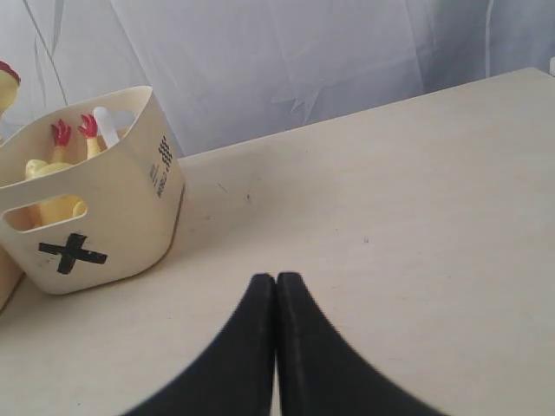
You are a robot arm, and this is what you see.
camera range to the surface at (546,215) (centimeters): 38.4
farther from lens, the surface at (527,245) or the surface at (507,322): surface at (527,245)
closest to lens, the surface at (299,358) or the surface at (310,289): surface at (299,358)
the surface at (22,299) → the surface at (299,358) length (centimeters): 51.5
lens-to-surface at (22,299) distance (centimeters): 48.9
the surface at (371,223) camera distance (centimeters): 43.9
